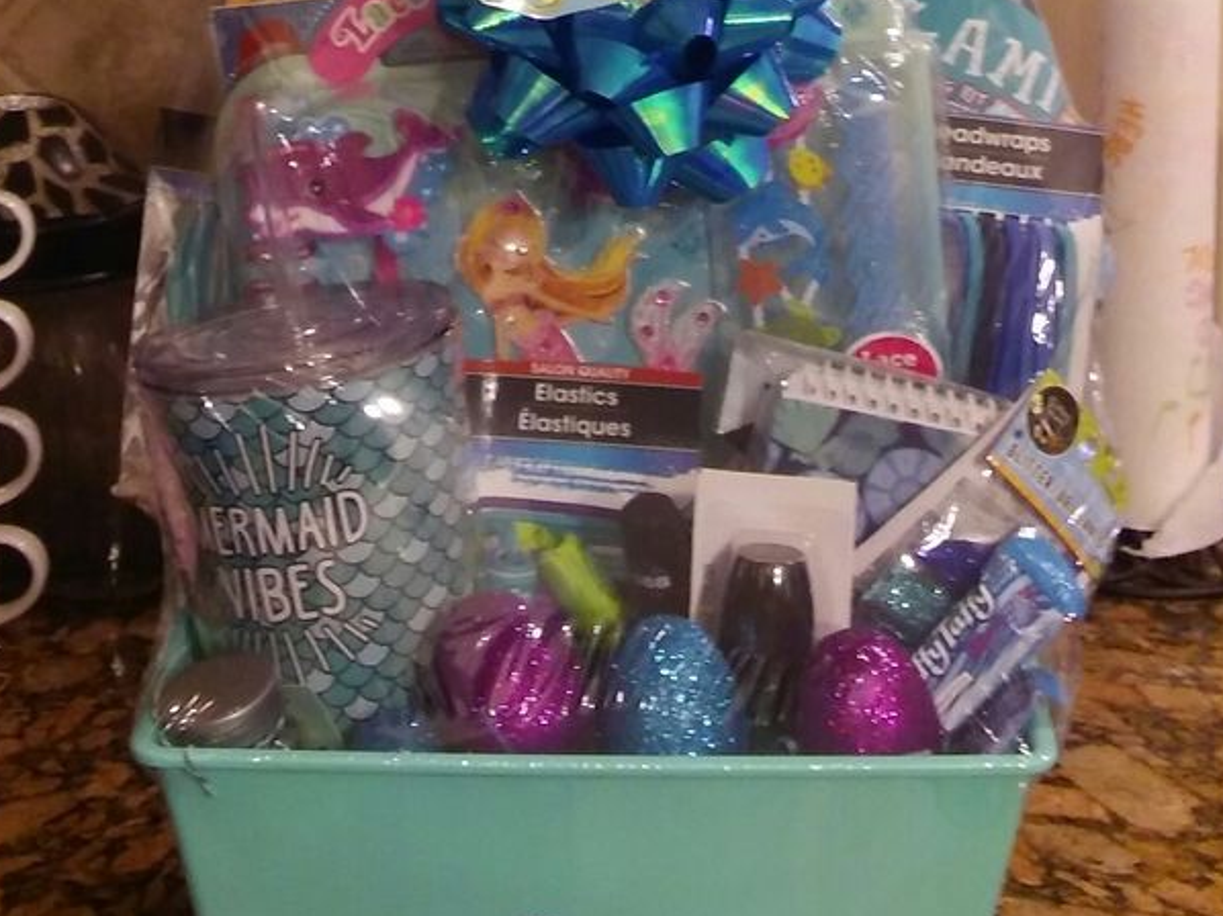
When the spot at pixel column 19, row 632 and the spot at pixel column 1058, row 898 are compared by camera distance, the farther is the spot at pixel column 19, row 632.
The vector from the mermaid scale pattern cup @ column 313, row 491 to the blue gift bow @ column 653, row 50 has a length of 18.5 centimetres.
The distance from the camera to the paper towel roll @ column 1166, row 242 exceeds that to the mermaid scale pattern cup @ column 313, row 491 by 37.5 centimetres.
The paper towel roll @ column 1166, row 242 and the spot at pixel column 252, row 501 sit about 53.2 centimetres from each other.
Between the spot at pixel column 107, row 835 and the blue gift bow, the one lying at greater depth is the spot at pixel column 107, row 835.
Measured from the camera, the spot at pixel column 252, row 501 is 82.2 centimetres away.
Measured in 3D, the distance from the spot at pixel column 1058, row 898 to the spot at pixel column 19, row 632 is 48.7 centimetres.
